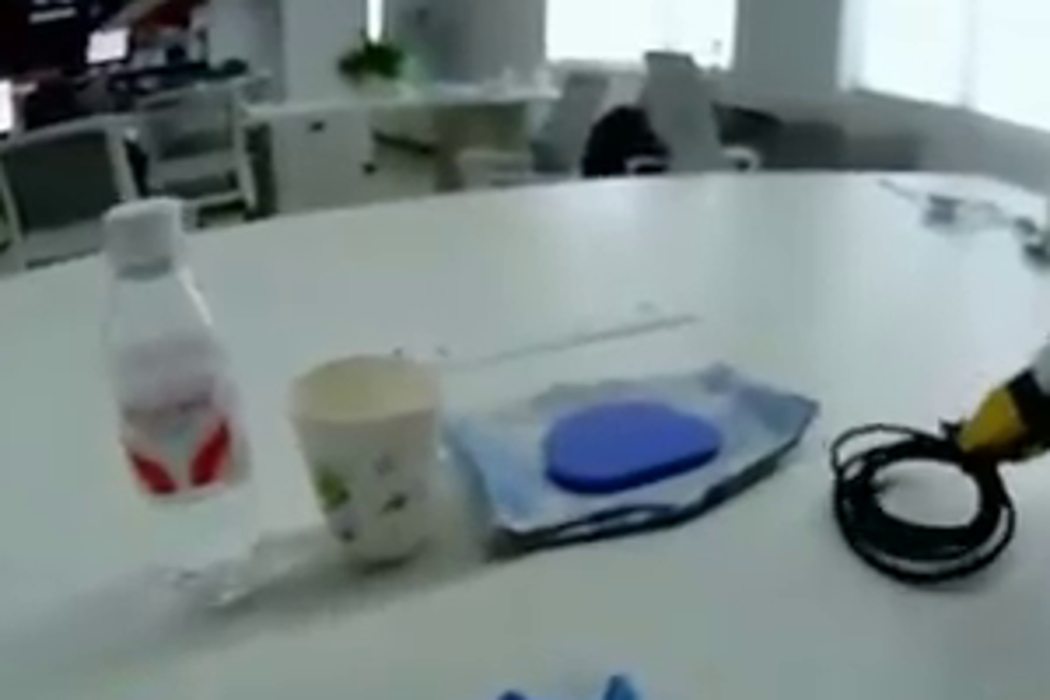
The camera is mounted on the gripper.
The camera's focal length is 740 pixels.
What's your best estimate of how long the paper cup is? Use m. 0.097
ok so the blue disc and the paper cup, which one is further away from the camera in this shot blue disc
would the paper cup be more than 0.04 metres across
Reply YES or NO. YES
Depth of the bottle from the viewer? Use m. 0.257
